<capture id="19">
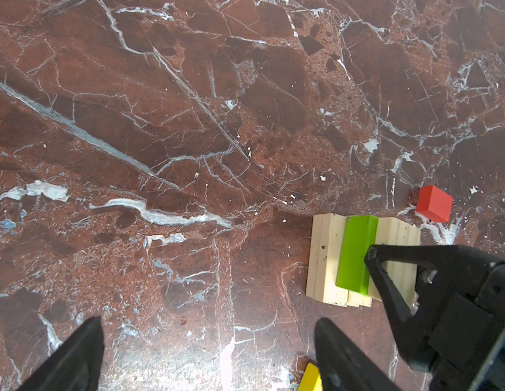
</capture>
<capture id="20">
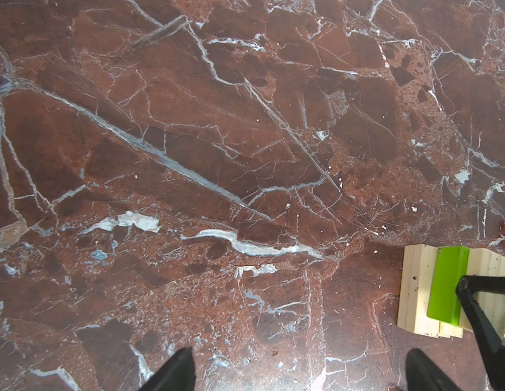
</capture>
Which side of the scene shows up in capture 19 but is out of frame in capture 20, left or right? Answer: right
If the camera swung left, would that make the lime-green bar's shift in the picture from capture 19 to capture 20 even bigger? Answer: yes
